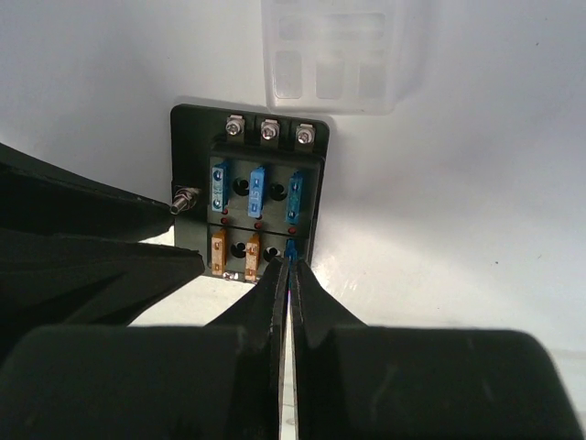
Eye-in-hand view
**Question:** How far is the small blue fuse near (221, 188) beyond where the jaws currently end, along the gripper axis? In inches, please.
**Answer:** 1.1

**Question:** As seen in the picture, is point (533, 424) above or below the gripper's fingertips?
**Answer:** below

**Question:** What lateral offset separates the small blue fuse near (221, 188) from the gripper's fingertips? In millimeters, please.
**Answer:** 27 left

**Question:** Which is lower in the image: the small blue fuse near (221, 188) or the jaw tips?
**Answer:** the jaw tips

